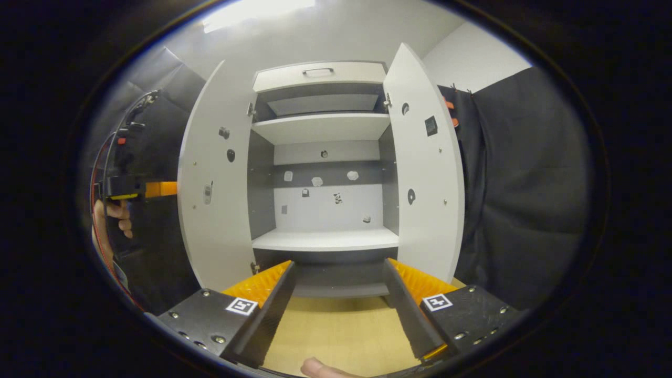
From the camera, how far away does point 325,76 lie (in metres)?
0.446

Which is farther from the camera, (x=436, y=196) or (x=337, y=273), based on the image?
(x=337, y=273)

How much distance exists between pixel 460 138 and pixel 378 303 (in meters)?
1.159

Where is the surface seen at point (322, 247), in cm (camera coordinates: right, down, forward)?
(-4.1, 17.5, 45.5)

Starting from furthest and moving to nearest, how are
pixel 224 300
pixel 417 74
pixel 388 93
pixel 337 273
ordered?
pixel 337 273, pixel 388 93, pixel 417 74, pixel 224 300

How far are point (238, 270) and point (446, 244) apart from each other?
1.736ft

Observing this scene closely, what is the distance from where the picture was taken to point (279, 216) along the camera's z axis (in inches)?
31.15

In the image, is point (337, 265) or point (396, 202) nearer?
point (396, 202)

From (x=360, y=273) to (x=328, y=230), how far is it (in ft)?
0.863

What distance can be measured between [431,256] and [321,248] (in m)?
0.293

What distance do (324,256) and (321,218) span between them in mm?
220

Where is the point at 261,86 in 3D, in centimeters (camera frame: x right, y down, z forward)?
(-27.7, -44.3, 45.7)

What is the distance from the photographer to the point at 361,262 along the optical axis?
757 millimetres

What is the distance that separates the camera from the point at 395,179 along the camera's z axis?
0.556 metres

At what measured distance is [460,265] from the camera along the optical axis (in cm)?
83.4

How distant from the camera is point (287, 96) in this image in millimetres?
542

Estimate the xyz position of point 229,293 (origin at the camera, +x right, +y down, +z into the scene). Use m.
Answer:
(-0.074, 0.078, 0.078)

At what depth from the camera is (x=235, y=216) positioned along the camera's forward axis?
436mm

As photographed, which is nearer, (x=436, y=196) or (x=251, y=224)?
(x=436, y=196)

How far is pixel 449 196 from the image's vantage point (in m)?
0.234

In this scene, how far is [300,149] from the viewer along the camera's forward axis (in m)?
0.788

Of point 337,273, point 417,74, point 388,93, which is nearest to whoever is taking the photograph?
point 417,74

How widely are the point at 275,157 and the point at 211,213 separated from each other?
53.3 centimetres
